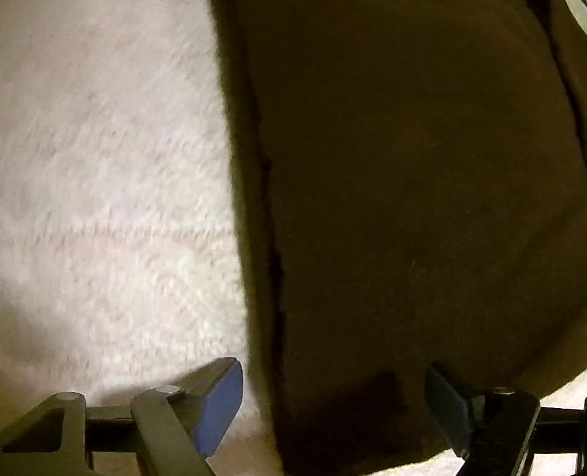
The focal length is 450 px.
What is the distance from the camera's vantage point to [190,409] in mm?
91

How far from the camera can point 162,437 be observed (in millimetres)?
74

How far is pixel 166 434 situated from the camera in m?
0.075

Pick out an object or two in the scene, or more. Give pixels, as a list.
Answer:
- white blanket (79, 131)
- brown cloth (398, 131)

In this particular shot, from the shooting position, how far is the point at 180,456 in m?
0.068
